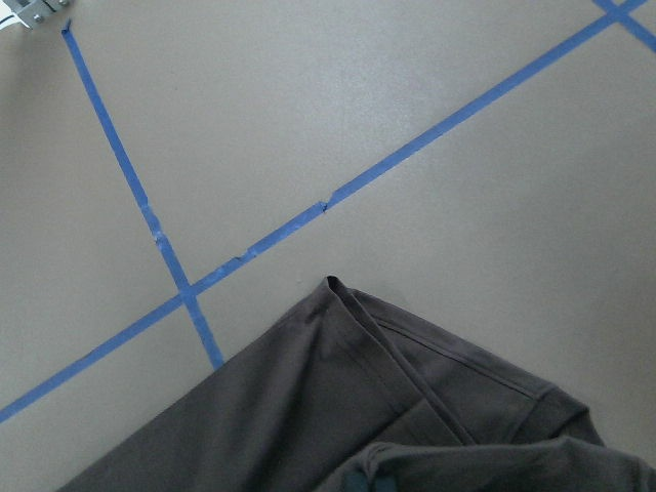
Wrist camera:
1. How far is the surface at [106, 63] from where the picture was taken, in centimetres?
Approximately 47.3 centimetres.
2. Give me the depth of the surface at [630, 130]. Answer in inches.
Approximately 12.9 inches.
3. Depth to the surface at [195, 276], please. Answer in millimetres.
Approximately 371 millimetres.
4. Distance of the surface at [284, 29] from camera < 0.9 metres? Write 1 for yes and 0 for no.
1
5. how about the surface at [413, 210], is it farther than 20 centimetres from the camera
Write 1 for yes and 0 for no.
1
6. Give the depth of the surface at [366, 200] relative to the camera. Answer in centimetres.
Approximately 35.8 centimetres.
